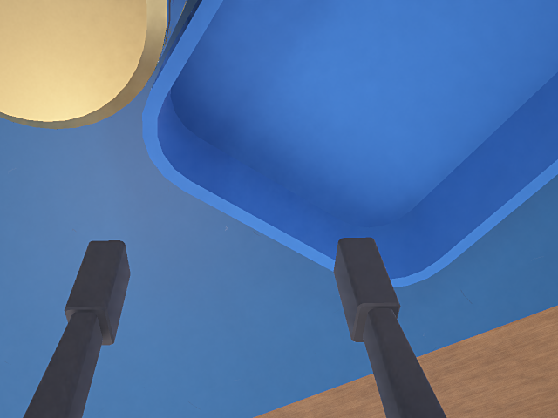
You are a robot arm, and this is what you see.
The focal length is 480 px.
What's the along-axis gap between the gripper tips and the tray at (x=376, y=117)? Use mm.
131 millimeters in the pointing direction.
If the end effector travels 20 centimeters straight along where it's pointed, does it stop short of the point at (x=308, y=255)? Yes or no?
no
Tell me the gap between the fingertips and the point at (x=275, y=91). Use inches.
Close to 5 inches.
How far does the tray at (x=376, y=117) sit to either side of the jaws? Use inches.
Just about 3 inches right.
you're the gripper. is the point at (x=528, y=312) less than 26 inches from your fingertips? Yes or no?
yes
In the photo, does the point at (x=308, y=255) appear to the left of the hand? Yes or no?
no
